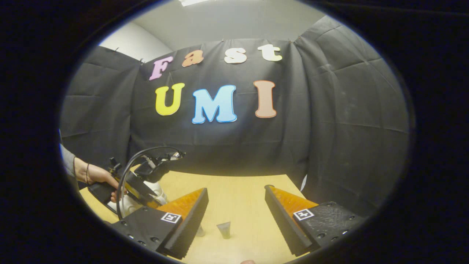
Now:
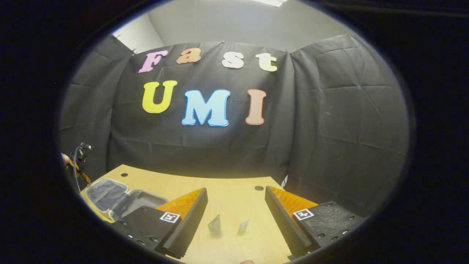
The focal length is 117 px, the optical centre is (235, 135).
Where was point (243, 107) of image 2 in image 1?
[251, 101]
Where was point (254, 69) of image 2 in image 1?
[258, 61]
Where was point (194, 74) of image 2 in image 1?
[199, 74]
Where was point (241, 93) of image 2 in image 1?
[247, 86]
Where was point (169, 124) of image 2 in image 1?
[181, 124]
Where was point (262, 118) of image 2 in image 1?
[274, 110]
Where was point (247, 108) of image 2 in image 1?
[255, 100]
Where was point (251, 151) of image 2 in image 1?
[265, 147]
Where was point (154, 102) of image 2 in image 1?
[166, 104]
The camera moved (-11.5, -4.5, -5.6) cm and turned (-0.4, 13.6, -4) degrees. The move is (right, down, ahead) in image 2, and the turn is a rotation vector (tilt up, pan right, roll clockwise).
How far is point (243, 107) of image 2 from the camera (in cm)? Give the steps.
Match in image 1: (251, 101)
Lens distortion: too large to triangulate
Estimated depth ~ 87.1 cm
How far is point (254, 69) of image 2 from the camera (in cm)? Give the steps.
Match in image 1: (258, 61)
Lens distortion: too large to triangulate
Estimated depth ~ 88.4 cm
